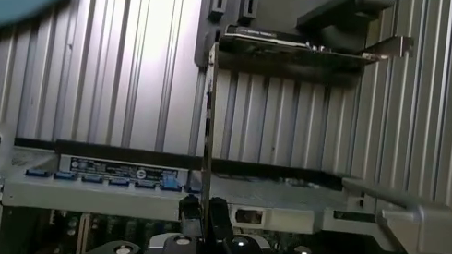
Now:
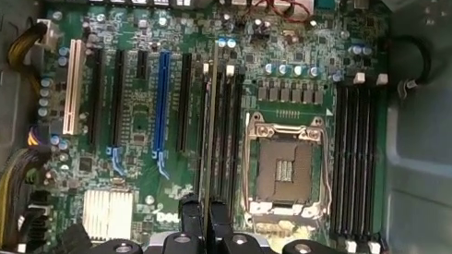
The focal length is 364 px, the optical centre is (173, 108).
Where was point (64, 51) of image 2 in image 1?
[73, 223]
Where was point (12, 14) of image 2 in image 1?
[35, 212]
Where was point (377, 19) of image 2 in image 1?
hidden
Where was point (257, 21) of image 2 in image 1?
hidden
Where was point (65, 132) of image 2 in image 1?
out of view
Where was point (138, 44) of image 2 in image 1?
hidden
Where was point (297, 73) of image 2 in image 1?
hidden
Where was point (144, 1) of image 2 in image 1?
hidden
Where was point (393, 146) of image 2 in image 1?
out of view
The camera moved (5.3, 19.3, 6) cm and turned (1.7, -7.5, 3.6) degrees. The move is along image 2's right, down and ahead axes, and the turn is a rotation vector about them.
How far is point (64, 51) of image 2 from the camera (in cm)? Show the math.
Match in image 1: (73, 223)
Lens distortion: small
Corrected for the turn = (73, 223) rotated by (-1.7, 7.5, -3.6) degrees = (130, 236)
Disparity in y = 236 - 51 = 185 px
Pixels from centre = 236 - 108 = 128 px
Depth = (focal length · move down - pixels from centre · move ahead) / disparity = (364 · 19.3 - 128 · 6) / 185 = (7025.2 - 768) / 185 = 6257.2 / 185 = 33.8 cm
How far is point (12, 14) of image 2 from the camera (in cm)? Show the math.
Match in image 1: (35, 212)
Lens distortion: small
Corrected for the turn = (35, 212) rotated by (-1.7, 7.5, -3.6) degrees = (93, 226)
Disparity in y = 226 - 14 = 212 px
Pixels from centre = 226 - 108 = 118 px
Depth = (focal length · move down - pixels from centre · move ahead) / disparity = (364 · 19.3 - 118 · 6) / 212 = (7025.2 - 708) / 212 = 6317.2 / 212 = 29.8 cm
